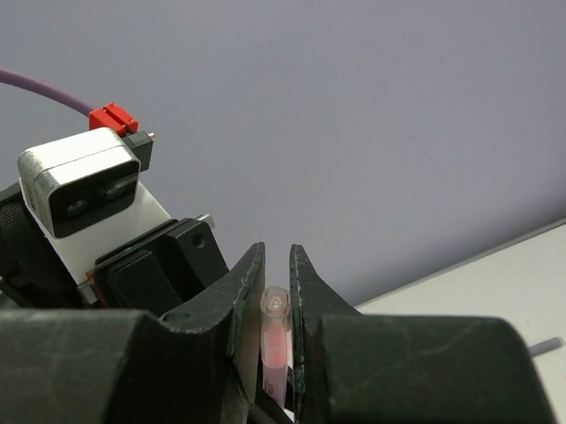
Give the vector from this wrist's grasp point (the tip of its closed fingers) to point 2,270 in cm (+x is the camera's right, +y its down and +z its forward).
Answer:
(-17.1, 1.9, 6.1)

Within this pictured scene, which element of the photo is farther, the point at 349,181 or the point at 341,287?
the point at 341,287

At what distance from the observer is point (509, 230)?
0.714 m

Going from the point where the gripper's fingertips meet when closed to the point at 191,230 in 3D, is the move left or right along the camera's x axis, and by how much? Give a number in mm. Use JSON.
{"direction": "left", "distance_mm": 46}

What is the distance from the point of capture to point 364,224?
63.9 centimetres

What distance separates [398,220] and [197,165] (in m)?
0.374

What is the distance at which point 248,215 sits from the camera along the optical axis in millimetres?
588

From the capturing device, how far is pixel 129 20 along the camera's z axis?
443 millimetres

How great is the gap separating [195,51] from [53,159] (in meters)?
0.385

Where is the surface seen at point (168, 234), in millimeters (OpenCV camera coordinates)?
(-63, 13, 180)

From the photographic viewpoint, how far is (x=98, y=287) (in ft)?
0.521

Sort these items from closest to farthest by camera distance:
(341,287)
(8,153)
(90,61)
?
1. (90,61)
2. (8,153)
3. (341,287)

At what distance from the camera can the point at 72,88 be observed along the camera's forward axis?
46.5cm

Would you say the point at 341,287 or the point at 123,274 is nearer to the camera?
the point at 123,274

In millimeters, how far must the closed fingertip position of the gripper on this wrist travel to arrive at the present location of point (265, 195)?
433

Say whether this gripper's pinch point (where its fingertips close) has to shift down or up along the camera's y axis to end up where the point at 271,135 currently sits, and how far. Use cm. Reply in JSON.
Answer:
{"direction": "up", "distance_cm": 13.4}

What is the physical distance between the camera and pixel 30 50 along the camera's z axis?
1.445 feet

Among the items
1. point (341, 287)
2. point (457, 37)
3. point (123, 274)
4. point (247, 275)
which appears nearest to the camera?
point (247, 275)

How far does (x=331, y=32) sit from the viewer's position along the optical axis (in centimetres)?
49.0

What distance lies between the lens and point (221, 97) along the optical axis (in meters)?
0.501

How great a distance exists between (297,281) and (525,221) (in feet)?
2.562

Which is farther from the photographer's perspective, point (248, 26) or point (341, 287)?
point (341, 287)

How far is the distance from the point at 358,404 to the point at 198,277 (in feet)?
0.528

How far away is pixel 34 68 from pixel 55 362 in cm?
55.9

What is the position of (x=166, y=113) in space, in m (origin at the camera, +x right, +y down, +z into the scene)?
(-0.178, -0.139, 0.498)

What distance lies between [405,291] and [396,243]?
9.4 centimetres

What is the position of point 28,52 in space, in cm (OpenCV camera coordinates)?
(-33.5, -20.3, 44.1)
